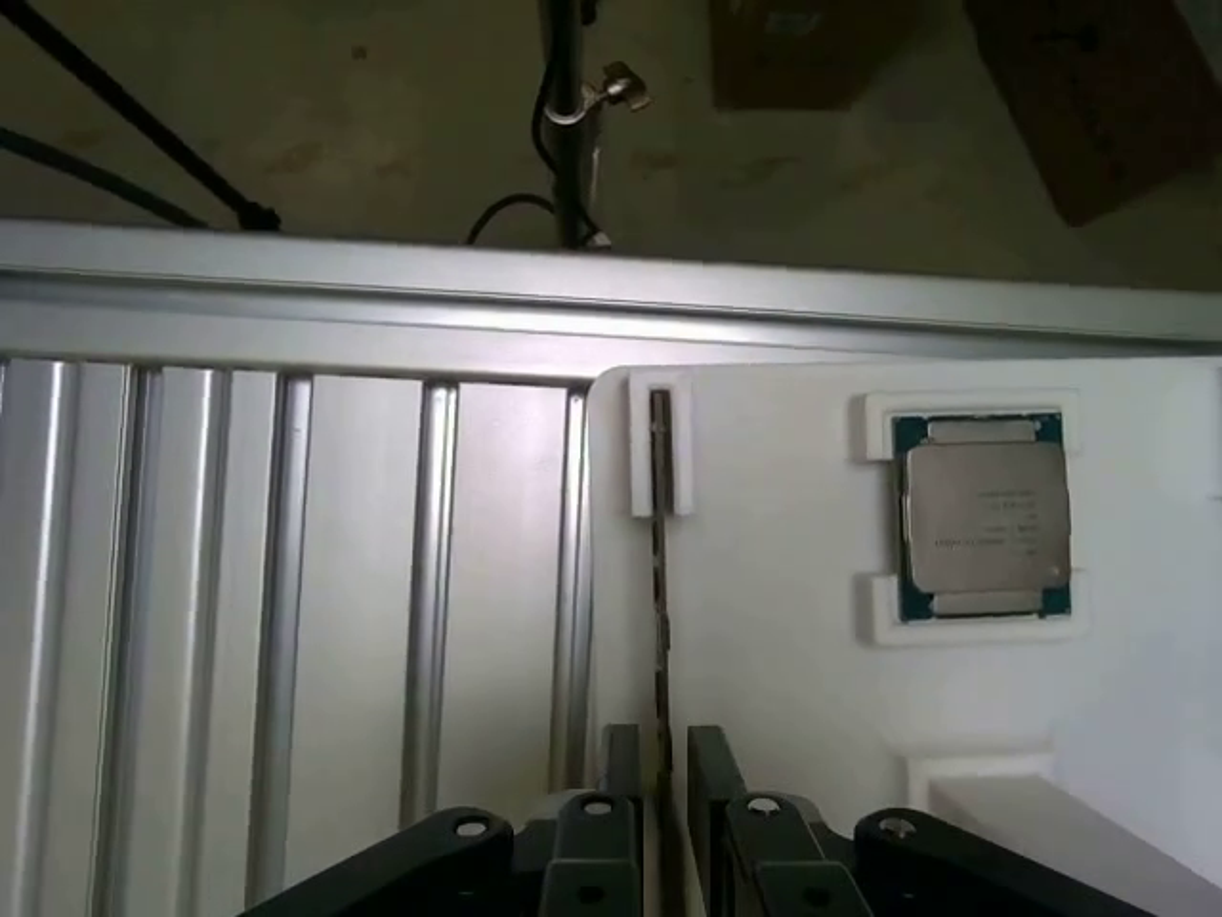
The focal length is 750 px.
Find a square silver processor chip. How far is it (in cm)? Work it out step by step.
Pixel: (986, 505)
Endpoints: (983, 443), (990, 611)
Span in pixels = sqrt((990 - 983)^2 + (611 - 443)^2) = 168 px
Physical span ≈ 4.3 cm
Depth = focal length * physical span / span in pixels = 750 * 4.3 / 168 = 19.2 cm
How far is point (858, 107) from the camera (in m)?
1.12
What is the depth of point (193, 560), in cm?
20.4
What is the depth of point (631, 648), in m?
0.20
